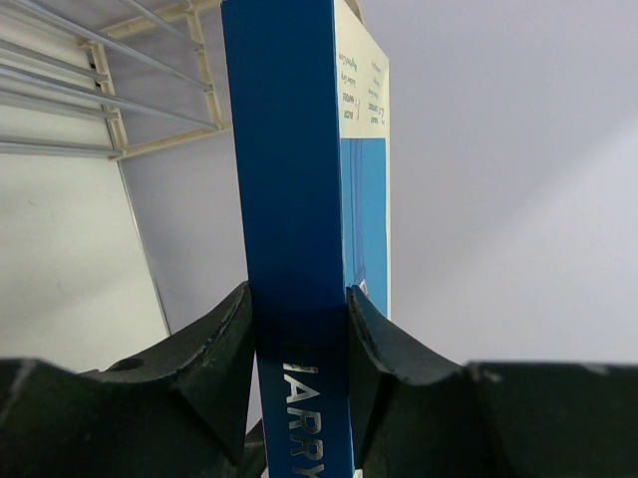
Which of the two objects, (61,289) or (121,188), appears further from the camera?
(121,188)

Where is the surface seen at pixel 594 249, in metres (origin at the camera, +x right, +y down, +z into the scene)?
(0.428, 0.009, 0.598)

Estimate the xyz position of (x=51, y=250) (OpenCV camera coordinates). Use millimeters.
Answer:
(-328, 9, 479)

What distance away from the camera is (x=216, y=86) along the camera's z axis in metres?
0.581

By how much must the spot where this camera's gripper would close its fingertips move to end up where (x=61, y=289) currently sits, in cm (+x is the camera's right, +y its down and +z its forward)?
(-31.3, 4.0, 33.2)

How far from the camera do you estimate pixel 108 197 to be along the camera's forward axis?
59.4 cm

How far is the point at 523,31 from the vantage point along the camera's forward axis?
0.552 meters

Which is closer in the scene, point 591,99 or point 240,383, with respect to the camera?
point 240,383

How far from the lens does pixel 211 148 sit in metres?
0.662

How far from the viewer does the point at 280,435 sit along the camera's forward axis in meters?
0.145

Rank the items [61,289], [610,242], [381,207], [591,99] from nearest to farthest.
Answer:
[381,207], [61,289], [591,99], [610,242]

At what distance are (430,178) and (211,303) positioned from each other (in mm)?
440

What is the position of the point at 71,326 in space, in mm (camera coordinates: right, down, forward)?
(-309, 104, 487)

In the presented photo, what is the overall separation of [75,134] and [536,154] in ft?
2.197

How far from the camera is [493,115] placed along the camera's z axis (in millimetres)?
581

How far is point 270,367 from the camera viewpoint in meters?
0.136

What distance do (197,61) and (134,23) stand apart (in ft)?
0.357

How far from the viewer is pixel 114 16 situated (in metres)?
0.550

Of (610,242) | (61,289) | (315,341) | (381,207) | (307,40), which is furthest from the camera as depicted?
(610,242)

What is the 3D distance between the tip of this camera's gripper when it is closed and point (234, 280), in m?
0.575

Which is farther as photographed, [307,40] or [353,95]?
[353,95]

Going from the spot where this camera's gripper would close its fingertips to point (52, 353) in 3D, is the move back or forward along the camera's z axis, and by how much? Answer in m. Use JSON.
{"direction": "forward", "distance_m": 0.305}

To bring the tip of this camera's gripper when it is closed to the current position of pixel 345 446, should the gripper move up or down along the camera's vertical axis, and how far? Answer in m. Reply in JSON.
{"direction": "down", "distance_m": 0.056}

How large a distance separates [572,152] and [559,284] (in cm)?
20.4

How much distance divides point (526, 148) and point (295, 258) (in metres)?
0.580

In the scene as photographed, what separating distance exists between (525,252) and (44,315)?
67.2cm

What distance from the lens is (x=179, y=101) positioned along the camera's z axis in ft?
2.055
